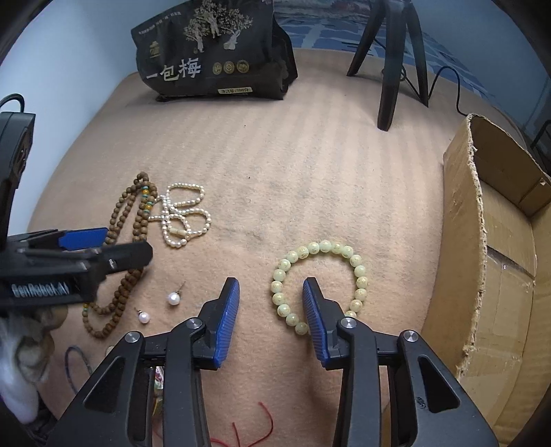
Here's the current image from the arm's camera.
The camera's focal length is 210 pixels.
Depth estimate for the tripod @ 393,65, please.
Answer: 13.8 cm
In this picture, how far from the camera is the black snack bag @ 214,55?
Answer: 18.5 cm
Tell me the distance between the camera and the point at 250,176.
Answer: 17.0 cm
In this image, which is closer: the point at 188,185 or the point at 127,90?
Answer: The point at 188,185
Distance from camera to the point at 197,240 minus distance to the point at 259,399: what is it?
Answer: 5.2 cm
Am I right that the point at 336,360 is closer to the camera than the point at 349,119, or not? Write 1 for yes and 0 for no.
Answer: 1
